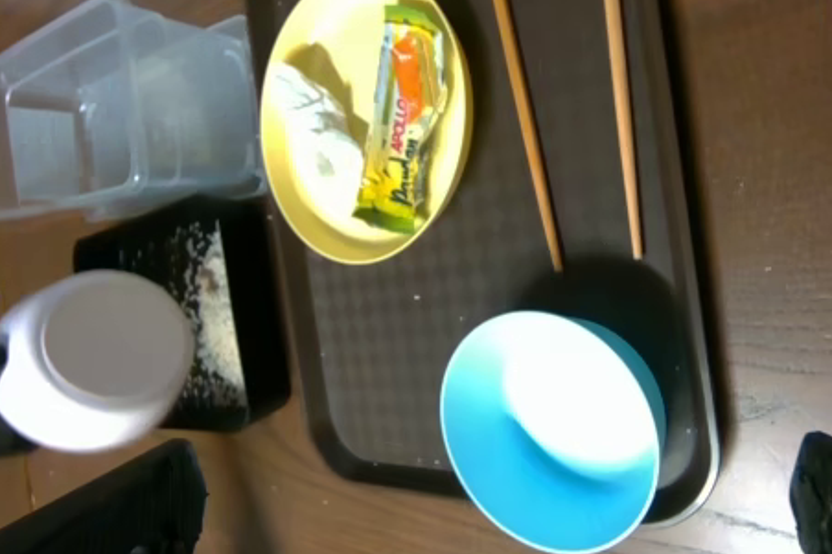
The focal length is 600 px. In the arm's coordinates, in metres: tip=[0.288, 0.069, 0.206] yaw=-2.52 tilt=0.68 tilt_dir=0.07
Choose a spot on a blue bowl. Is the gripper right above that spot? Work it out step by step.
Blue bowl: at (554, 422)
Where the gripper would land: (756, 312)
Gap right in the picture ≈ -0.100 m
Gap up in the picture ≈ -0.071 m
Picture right, in the arm's axes = (cos(yaw), sin(yaw)) = (cos(-2.52), sin(-2.52)) = (-0.813, -0.582)
Picture up, in the arm's axes = (-sin(yaw), cos(yaw)) = (0.582, -0.813)
Move = gap right · picture right + gap up · picture up = -0.100 · (-0.813, -0.582) + (-0.071) · (0.582, -0.813) = (0.040, 0.116) m
Target = tip + move = (0.288, 0.069) + (0.040, 0.116) = (0.328, 0.185) m
Distance to move = √(0.040² + 0.116²) = 0.123 m
Lined up (within 0.02 m)? 0.123 ≥ 0.02, so no
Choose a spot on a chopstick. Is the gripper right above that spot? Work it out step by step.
Chopstick: at (505, 26)
Where the gripper would land: (756, 312)
Gap right in the picture ≈ -0.132 m
Gap up in the picture ≈ 0.145 m
Picture right, in the arm's axes = (cos(yaw), sin(yaw)) = (cos(-2.52), sin(-2.52)) = (-0.813, -0.582)
Picture up, in the arm's axes = (-sin(yaw), cos(yaw)) = (0.582, -0.813)
Move = gap right · picture right + gap up · picture up = -0.132 · (-0.813, -0.582) + 0.145 · (0.582, -0.813) = (0.192, -0.041) m
Target = tip + move = (0.288, 0.069) + (0.192, -0.041) = (0.480, 0.028) m
Distance to move = √(0.192² + (-0.041)²) = 0.196 m
Lined up (within 0.02 m)? 0.196 ≥ 0.02, so no
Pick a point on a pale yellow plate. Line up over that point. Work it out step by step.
Pale yellow plate: at (330, 35)
Where the gripper would land: (756, 312)
Gap right in the picture ≈ -0.270 m
Gap up in the picture ≈ 0.162 m
Picture right, in the arm's axes = (cos(yaw), sin(yaw)) = (cos(-2.52), sin(-2.52)) = (-0.813, -0.582)
Picture up, in the arm's axes = (-sin(yaw), cos(yaw)) = (0.582, -0.813)
Move = gap right · picture right + gap up · picture up = -0.270 · (-0.813, -0.582) + 0.162 · (0.582, -0.813) = (0.314, 0.025) m
Target = tip + move = (0.288, 0.069) + (0.314, 0.025) = (0.602, 0.094) m
Distance to move = √(0.314² + 0.025²) = 0.315 m
Lined up before the move (within 0.02 m)? 0.315 ≥ 0.02, so no
